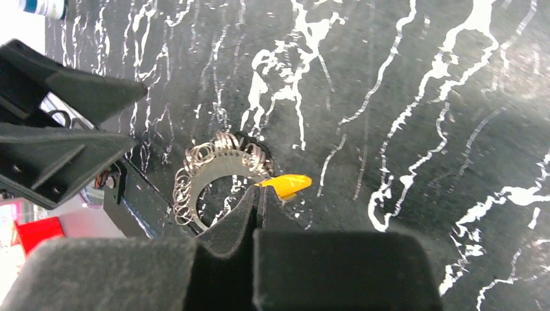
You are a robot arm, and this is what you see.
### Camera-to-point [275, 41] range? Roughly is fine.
Roughly 9 inches from the viewpoint.

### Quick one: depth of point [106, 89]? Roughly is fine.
11 inches, roughly.

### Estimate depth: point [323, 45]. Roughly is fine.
About 8 inches from the camera.

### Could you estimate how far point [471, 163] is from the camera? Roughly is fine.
The depth is 6 inches.

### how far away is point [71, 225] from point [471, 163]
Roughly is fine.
Close to 29 inches.

